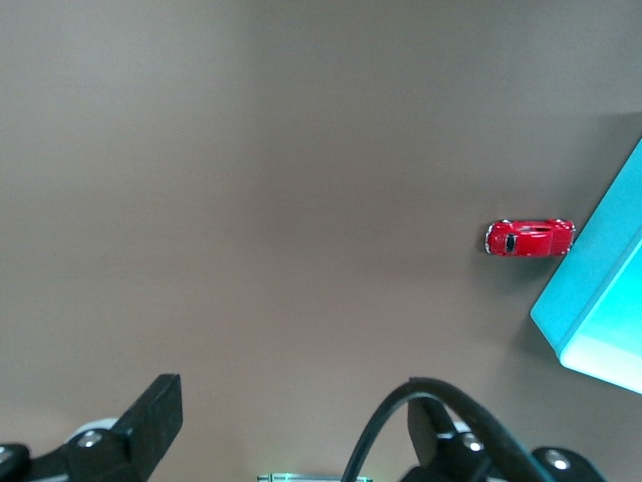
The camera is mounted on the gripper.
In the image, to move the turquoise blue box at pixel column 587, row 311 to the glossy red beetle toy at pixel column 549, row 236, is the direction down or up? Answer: up
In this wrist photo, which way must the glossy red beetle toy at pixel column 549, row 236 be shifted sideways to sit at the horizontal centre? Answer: left
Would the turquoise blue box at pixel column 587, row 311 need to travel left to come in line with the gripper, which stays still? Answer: yes
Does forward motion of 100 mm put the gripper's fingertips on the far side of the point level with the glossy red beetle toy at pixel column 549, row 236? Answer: no
